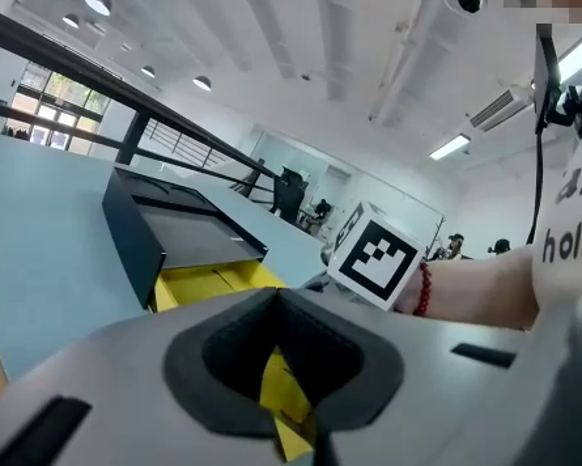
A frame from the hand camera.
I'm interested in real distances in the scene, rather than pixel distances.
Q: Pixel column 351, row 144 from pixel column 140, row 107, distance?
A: 471 cm.
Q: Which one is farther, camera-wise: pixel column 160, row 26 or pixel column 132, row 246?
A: Pixel column 160, row 26.
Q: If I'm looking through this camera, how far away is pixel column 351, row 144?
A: 443 cm.
